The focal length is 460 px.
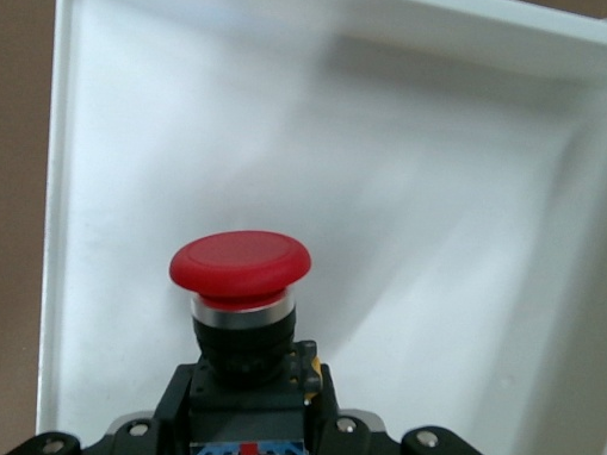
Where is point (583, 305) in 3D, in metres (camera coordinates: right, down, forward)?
(0.120, 0.033, 0.202)

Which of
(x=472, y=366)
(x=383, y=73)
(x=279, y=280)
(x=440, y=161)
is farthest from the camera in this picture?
(x=472, y=366)

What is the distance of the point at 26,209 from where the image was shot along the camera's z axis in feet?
0.99

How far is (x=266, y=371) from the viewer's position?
0.13 metres

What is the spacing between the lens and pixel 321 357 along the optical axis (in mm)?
230

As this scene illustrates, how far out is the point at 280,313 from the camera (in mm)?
129

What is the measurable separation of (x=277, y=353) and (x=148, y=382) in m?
0.07

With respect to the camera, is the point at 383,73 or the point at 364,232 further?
the point at 364,232

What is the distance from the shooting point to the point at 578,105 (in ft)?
0.62

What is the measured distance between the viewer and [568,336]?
20.7 cm

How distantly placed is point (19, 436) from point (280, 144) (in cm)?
33.8

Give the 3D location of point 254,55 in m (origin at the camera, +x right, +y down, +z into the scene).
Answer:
(-0.017, -0.061, 0.161)

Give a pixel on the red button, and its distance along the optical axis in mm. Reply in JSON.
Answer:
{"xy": [240, 263], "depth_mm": 125}

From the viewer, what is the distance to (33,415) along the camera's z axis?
0.35 meters

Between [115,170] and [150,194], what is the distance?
0.01 metres

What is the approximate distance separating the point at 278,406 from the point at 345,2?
0.11m

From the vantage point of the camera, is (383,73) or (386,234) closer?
(383,73)

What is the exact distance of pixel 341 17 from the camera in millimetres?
132
